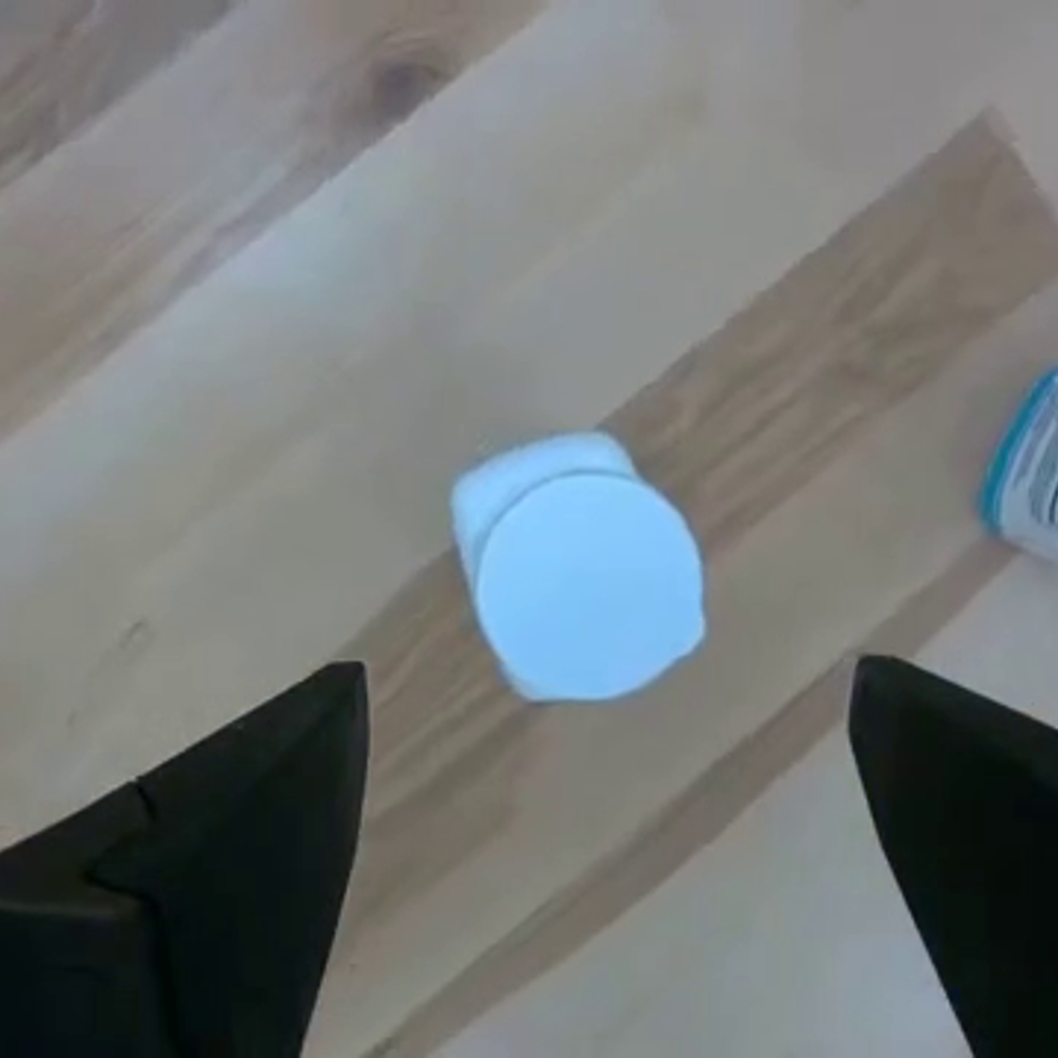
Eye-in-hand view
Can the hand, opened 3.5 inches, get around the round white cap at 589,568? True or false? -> true
